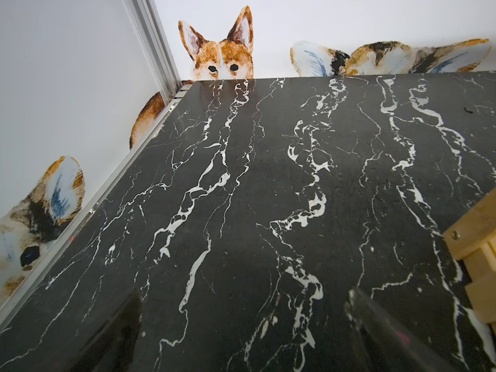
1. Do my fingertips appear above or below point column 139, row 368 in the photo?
above
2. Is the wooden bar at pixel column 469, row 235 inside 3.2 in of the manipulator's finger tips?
no
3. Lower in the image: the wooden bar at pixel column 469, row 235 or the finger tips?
the finger tips
